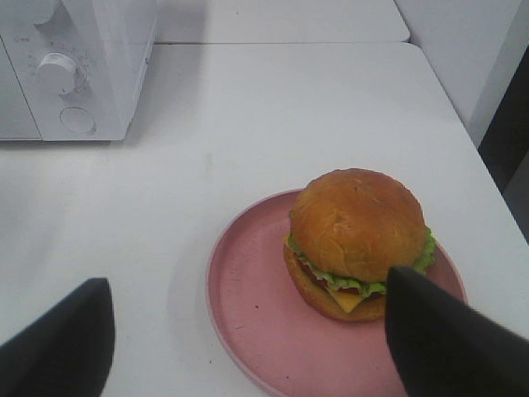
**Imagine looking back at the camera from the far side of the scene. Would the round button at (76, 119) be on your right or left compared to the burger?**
Right.

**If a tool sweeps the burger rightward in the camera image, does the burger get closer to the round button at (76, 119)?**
No.

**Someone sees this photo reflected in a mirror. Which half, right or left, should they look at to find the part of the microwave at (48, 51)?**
Right.

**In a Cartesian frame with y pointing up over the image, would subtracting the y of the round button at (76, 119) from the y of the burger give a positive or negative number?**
Negative.

